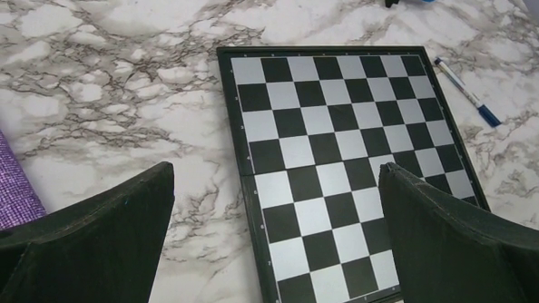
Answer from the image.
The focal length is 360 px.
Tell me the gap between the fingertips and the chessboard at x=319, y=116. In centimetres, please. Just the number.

28.4

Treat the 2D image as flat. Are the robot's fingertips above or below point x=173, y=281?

above

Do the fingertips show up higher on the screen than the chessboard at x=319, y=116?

no

